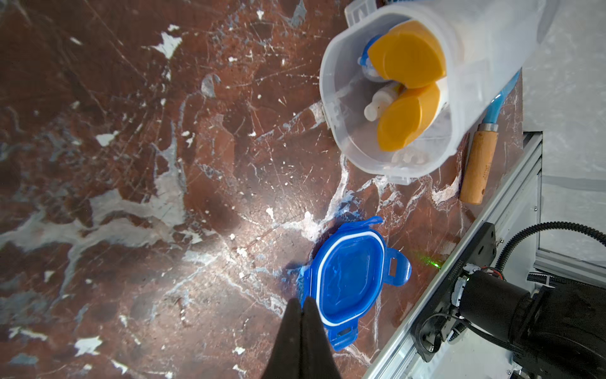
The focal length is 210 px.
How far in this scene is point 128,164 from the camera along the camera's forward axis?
0.101m

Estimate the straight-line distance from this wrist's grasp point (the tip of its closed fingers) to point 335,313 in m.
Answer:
0.106

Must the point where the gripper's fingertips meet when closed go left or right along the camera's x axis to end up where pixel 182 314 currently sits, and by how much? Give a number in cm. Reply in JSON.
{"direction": "left", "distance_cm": 7.0}

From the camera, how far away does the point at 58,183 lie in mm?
90

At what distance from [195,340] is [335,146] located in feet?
0.499

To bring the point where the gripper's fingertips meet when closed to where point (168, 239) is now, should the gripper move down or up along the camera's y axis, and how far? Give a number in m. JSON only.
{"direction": "up", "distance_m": 0.025}

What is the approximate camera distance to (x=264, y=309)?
15.2cm

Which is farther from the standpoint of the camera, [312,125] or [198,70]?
[312,125]

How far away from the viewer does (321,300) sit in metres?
0.165

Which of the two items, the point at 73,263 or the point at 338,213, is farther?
the point at 338,213

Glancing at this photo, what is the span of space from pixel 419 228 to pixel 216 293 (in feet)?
0.700

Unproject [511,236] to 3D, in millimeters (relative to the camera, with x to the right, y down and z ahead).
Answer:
(386, 81, 388)

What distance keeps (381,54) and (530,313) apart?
0.302 meters

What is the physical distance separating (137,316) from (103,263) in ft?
0.108

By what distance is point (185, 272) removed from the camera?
0.400 ft

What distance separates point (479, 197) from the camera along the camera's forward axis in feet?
0.831

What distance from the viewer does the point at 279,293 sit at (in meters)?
0.156

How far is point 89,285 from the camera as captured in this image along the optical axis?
0.101 m

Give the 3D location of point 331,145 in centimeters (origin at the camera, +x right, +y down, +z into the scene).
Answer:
(2.3, -3.1, 15.9)

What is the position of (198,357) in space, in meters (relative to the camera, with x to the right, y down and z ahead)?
(-0.065, 0.100, 0.134)

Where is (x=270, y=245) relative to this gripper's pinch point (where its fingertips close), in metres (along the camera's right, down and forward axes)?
(-0.021, -0.014, 0.052)

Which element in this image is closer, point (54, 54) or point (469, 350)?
point (54, 54)

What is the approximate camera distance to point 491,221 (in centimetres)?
33.3

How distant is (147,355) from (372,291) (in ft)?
0.571

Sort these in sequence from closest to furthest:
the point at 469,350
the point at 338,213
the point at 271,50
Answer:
1. the point at 271,50
2. the point at 338,213
3. the point at 469,350

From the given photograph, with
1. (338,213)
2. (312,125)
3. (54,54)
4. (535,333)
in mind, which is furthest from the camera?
(535,333)

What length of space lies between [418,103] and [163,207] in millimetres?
145
